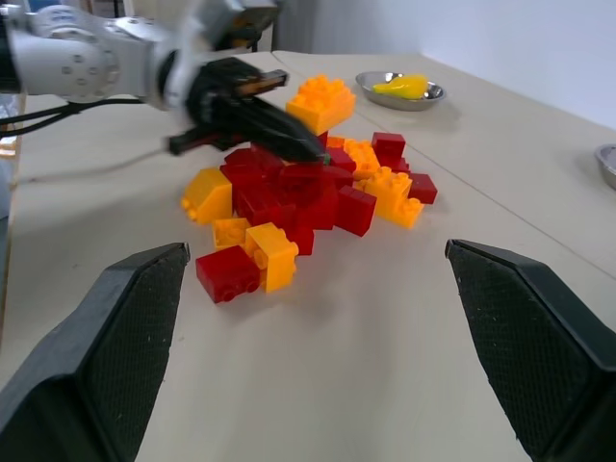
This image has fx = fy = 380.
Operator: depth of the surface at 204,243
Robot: ~27.3cm
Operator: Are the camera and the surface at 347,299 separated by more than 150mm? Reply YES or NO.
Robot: YES
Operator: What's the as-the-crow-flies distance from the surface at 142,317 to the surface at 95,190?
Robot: ~28.2cm
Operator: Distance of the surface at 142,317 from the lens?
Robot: ~7.4cm
